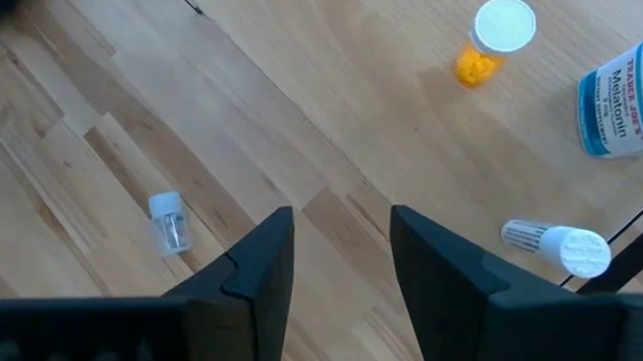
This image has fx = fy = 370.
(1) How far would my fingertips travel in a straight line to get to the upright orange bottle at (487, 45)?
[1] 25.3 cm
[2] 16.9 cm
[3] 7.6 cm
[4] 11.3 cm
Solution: [4] 11.3 cm
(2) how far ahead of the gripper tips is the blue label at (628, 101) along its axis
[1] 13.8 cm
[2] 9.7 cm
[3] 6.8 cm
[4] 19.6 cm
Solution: [3] 6.8 cm
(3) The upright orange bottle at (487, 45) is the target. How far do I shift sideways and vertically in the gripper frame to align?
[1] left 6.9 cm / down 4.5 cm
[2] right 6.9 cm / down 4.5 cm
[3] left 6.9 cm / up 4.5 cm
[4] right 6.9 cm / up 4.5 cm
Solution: [4] right 6.9 cm / up 4.5 cm
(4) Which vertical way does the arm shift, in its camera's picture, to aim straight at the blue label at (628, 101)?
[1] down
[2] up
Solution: [2] up
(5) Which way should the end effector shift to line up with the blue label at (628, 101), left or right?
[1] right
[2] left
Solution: [1] right
